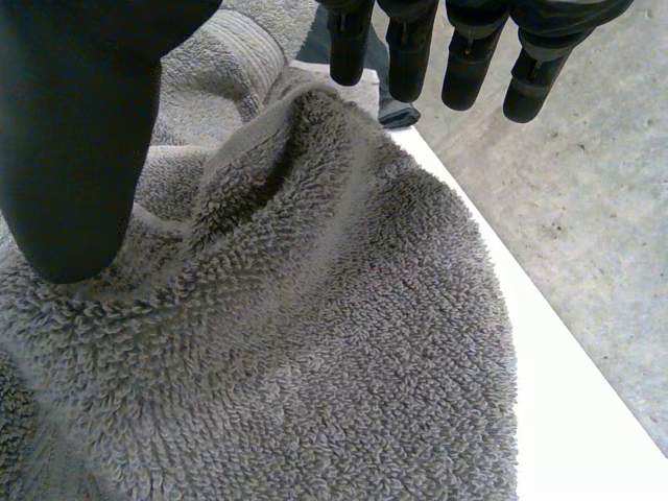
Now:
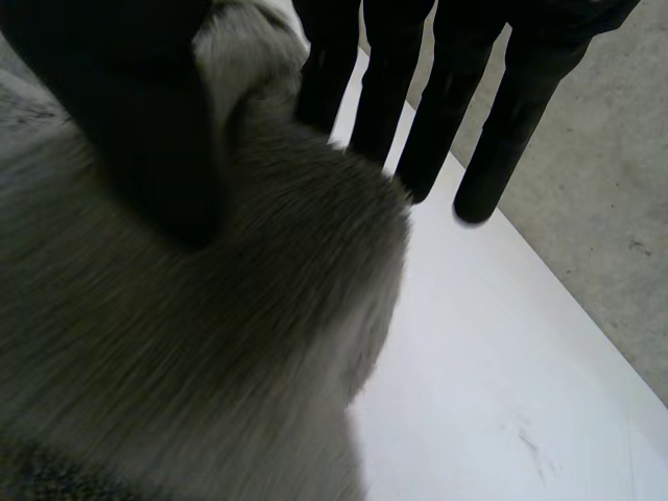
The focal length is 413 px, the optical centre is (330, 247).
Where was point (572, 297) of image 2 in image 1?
[609, 385]
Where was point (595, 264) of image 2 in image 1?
[634, 353]
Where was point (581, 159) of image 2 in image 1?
[624, 246]
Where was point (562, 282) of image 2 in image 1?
[598, 367]
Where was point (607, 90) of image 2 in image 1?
[654, 182]
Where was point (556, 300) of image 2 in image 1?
[595, 389]
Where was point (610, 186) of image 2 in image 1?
[653, 276]
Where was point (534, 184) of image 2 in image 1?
[573, 265]
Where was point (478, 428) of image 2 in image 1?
out of view
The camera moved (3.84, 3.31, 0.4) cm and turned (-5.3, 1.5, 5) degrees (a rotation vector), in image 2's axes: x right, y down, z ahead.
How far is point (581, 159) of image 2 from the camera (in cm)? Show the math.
Same point in image 1: (624, 246)
Lens distortion: small
Corrected for the turn = (624, 246) rotated by (5.3, -1.5, -5) degrees = (607, 183)
Parallax in x = 607 - 581 = 26 px
Pixels from centre = 607 - 330 = 277 px
Depth = (focal length * move right - pixels from centre * move ahead) / parallax = (413 * 3.84 - 277 * 0.4) / 26 = (1585.92 - 110.8) / 26 = 1475.12 / 26 = 56.7 cm
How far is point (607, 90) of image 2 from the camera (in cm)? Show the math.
Same point in image 1: (654, 182)
Lens distortion: small
Corrected for the turn = (654, 182) rotated by (5.3, -1.5, -5) degrees = (635, 116)
Parallax in x = 635 - 607 = 28 px
Pixels from centre = 635 - 330 = 305 px
Depth = (focal length * move right - pixels from centre * move ahead) / parallax = (413 * 3.84 - 305 * 0.4) / 28 = (1585.92 - 122) / 28 = 1463.92 / 28 = 52.3 cm
